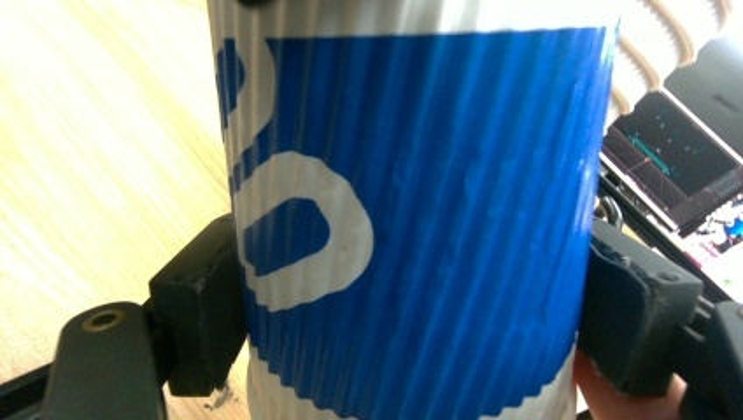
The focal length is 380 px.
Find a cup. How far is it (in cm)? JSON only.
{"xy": [412, 217], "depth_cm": 4.7}
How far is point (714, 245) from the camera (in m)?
1.548
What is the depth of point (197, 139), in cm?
23.2
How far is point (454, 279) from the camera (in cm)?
5.0
